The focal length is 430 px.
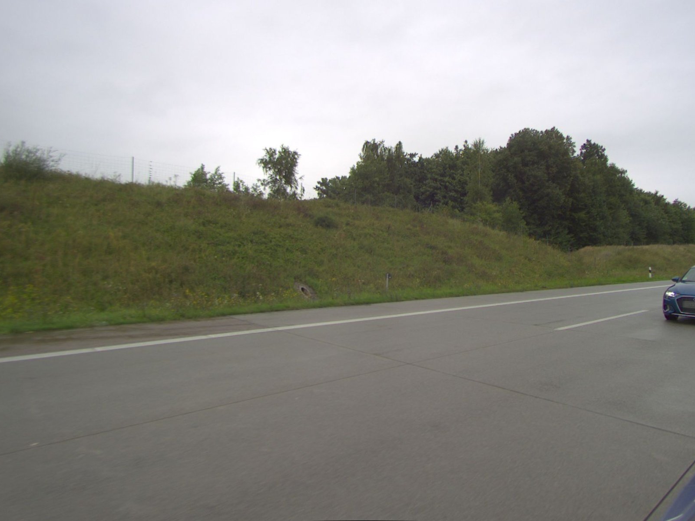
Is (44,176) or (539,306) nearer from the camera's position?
(539,306)

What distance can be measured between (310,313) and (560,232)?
62235mm

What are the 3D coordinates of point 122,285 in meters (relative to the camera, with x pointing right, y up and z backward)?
(-7.08, -0.74, -13.92)

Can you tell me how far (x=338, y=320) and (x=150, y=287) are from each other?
743cm

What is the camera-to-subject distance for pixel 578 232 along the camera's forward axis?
66072 mm

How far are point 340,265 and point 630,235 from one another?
236 feet

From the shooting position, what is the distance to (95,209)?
18.3 meters

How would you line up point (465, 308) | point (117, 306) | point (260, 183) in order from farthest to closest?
point (260, 183) > point (465, 308) > point (117, 306)

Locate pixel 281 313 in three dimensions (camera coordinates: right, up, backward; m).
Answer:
(-1.77, -1.37, -11.77)

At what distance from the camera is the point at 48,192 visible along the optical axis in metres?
18.1

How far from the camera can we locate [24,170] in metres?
18.7

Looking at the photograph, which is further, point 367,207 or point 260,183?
point 260,183

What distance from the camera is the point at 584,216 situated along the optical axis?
64.5 metres

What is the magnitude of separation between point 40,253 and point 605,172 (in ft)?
280

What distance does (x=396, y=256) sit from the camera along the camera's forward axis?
81.1 ft

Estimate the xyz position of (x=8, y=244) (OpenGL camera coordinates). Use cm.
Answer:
(-979, 45, -1292)

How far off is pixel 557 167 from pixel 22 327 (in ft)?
220

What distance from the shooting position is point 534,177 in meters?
62.0

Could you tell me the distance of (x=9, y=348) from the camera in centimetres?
728

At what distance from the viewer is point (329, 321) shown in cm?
1022

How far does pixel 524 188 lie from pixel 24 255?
62549 mm

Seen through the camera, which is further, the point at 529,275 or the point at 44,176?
the point at 529,275

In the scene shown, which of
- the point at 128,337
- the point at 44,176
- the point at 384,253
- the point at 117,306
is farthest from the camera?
the point at 384,253
